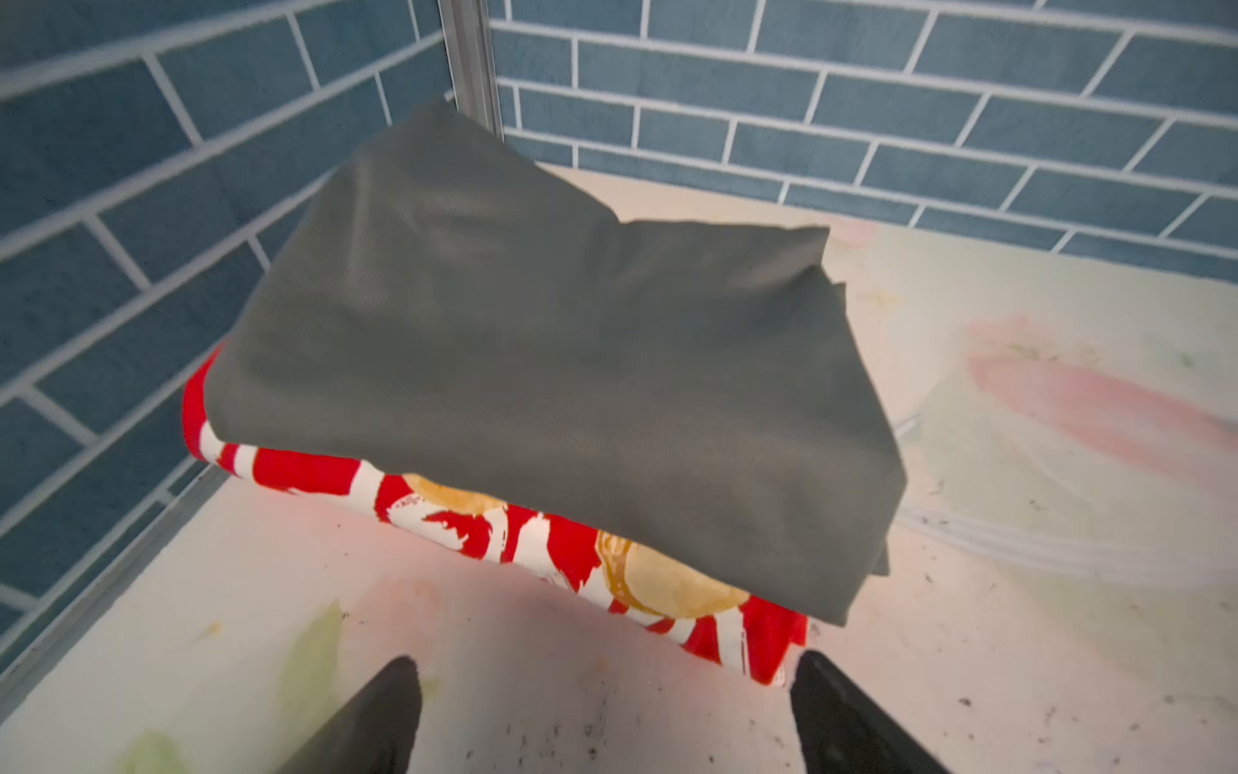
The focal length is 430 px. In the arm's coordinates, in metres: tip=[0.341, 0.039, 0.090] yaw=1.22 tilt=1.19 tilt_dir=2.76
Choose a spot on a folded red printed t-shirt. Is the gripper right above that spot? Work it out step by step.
Folded red printed t-shirt: pixel (302, 468)
Where the gripper would land: (583, 732)
Gap right in the picture ≈ -0.105 m
Gap up in the picture ≈ 0.068 m
Picture right, in the arm's axes = (cos(yaw), sin(yaw)) = (cos(1.22), sin(1.22)) = (0.344, 0.939)
Picture up, in the arm's axes = (-sin(yaw), cos(yaw)) = (-0.939, 0.344)
Move = gap right × picture right + gap up × picture up = -0.105 × (0.344, 0.939) + 0.068 × (-0.939, 0.344) = (-0.100, -0.075) m
Goal = tip + move = (0.341, 0.039) + (-0.100, -0.075) = (0.241, -0.036) m
Length of the move = √((-0.100)² + (-0.075)²) = 0.125 m
Lined up (within 0.02 m)? 0.125 ≥ 0.02, so no
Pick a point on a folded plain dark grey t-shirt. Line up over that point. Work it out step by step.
Folded plain dark grey t-shirt: pixel (535, 347)
Where the gripper would land: (583, 732)
Gap right in the picture ≈ -0.023 m
Gap up in the picture ≈ 0.097 m
Picture right, in the arm's axes = (cos(yaw), sin(yaw)) = (cos(1.22), sin(1.22)) = (0.344, 0.939)
Picture up, in the arm's axes = (-sin(yaw), cos(yaw)) = (-0.939, 0.344)
Move = gap right × picture right + gap up × picture up = -0.023 × (0.344, 0.939) + 0.097 × (-0.939, 0.344) = (-0.099, 0.012) m
Goal = tip + move = (0.341, 0.039) + (-0.099, 0.012) = (0.242, 0.051) m
Length of the move = √((-0.099)² + 0.012²) = 0.100 m
Lined up before the move (within 0.02 m)? 0.100 ≥ 0.02, so no
